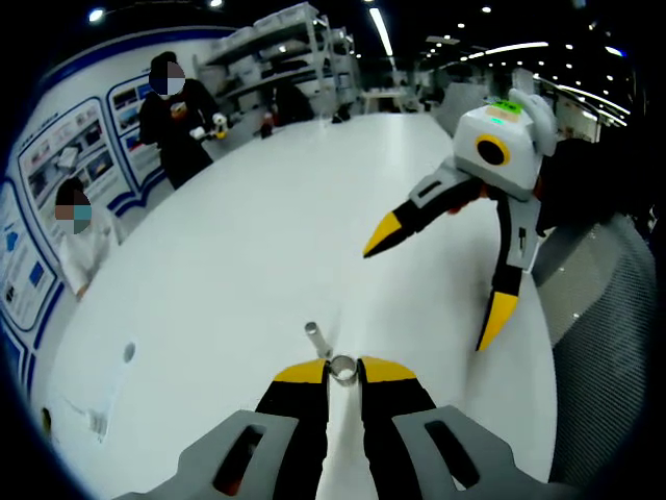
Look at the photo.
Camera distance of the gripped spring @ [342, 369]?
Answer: 4.7 inches.
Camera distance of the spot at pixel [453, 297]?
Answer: 9.1 inches.
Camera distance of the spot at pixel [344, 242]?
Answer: 13.1 inches.
